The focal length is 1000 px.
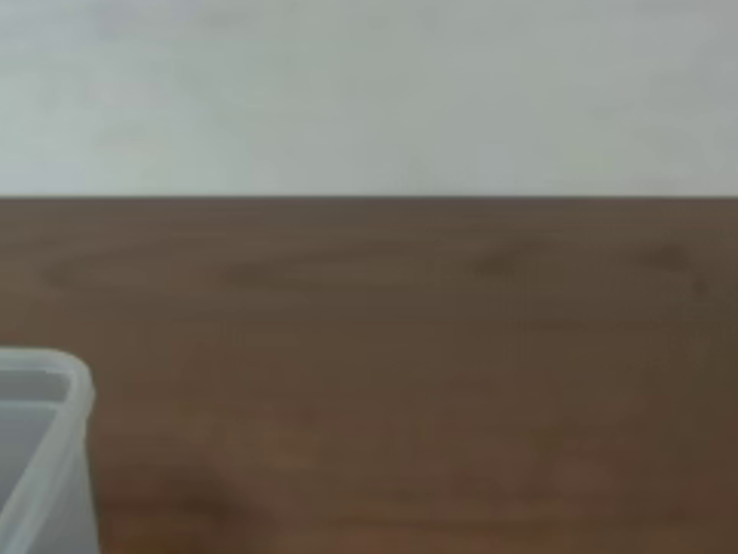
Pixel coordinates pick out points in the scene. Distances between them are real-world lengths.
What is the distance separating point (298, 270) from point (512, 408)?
0.547 ft

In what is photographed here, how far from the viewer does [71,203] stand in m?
0.632

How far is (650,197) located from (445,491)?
291 millimetres

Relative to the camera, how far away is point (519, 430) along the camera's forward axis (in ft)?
1.336

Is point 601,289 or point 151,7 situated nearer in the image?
point 601,289

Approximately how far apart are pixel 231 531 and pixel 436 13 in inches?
12.35

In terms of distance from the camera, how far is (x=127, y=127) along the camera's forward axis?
1.963 ft

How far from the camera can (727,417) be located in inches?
16.12

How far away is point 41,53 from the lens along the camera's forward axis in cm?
58.1

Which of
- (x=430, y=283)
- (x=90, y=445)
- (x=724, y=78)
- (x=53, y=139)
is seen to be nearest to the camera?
(x=90, y=445)

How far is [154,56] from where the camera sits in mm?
575

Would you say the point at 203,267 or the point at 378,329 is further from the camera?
the point at 203,267

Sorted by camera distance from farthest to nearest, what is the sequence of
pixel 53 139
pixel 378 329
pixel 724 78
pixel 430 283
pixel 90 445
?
pixel 53 139 → pixel 724 78 → pixel 430 283 → pixel 378 329 → pixel 90 445

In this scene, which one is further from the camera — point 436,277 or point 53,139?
point 53,139

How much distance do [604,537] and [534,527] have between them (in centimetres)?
2.5

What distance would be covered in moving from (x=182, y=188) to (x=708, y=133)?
31.2 cm

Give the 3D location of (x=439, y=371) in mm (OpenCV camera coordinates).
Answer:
(32, 43, 449)

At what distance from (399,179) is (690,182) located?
0.170 meters

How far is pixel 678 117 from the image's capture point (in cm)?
56.8

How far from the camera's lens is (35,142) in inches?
23.98

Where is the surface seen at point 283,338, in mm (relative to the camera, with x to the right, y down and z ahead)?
(-41, 30, 480)

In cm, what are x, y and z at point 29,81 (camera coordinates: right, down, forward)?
(-20.0, -11.5, 58.9)

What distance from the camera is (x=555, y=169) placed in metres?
0.588
